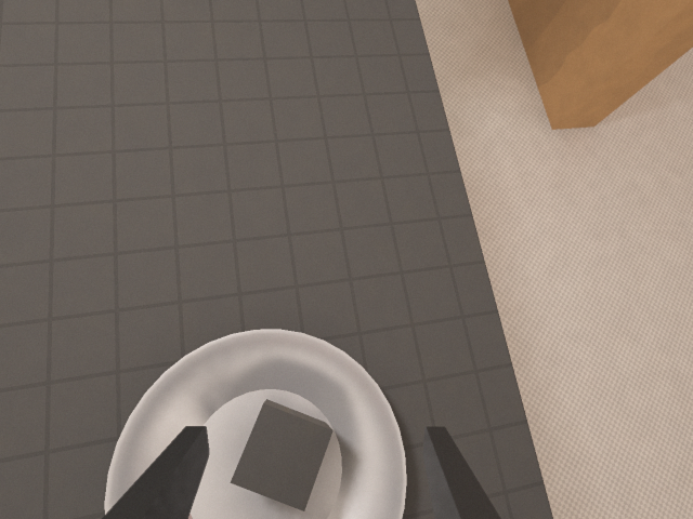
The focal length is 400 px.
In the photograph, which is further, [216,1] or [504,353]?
[216,1]

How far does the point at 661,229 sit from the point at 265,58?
1.570 meters

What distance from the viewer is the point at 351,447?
245 millimetres

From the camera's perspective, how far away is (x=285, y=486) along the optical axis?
20.2 centimetres

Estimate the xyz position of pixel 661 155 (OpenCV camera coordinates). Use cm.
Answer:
(116.7, -38.8, 147.8)

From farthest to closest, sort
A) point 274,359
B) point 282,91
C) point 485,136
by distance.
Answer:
point 485,136
point 282,91
point 274,359

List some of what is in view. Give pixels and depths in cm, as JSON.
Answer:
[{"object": "block", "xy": [283, 455], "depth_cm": 20.5}, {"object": "plate", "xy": [231, 410], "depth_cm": 24.4}]

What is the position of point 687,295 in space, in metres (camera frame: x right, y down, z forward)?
(1.132, 0.121, 1.324)

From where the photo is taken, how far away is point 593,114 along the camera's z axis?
1.374 m

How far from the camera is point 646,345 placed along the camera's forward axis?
1.251 meters

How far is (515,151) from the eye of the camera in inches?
54.56

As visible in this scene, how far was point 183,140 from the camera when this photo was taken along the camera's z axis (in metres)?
0.294

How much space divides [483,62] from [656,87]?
725 millimetres

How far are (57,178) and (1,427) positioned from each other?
0.518 ft

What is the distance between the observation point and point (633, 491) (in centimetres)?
111.8

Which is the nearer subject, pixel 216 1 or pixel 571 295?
pixel 216 1

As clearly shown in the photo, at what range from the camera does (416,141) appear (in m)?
0.323

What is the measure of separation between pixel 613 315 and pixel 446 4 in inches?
50.20
